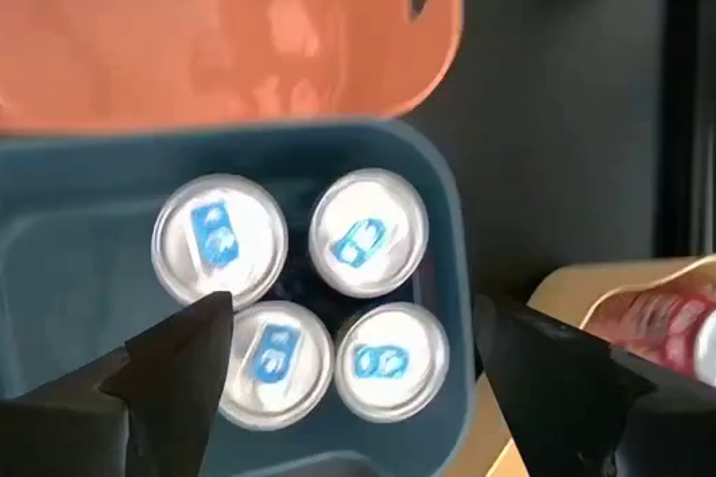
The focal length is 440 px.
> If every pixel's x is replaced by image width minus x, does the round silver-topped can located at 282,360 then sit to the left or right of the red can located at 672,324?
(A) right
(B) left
A
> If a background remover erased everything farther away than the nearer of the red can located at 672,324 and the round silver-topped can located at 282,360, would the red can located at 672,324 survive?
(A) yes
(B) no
B
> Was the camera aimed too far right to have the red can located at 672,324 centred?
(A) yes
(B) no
B
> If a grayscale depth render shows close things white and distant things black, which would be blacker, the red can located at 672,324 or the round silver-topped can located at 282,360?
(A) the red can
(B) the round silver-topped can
A
